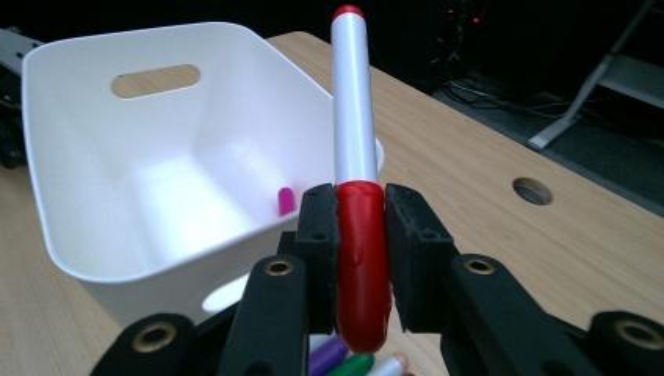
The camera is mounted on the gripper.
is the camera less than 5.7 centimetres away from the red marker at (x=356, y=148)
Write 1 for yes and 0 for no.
0
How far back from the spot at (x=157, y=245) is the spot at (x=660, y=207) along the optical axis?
109.4 centimetres
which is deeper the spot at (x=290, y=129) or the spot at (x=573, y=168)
the spot at (x=573, y=168)
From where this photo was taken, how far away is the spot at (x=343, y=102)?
13.0 centimetres
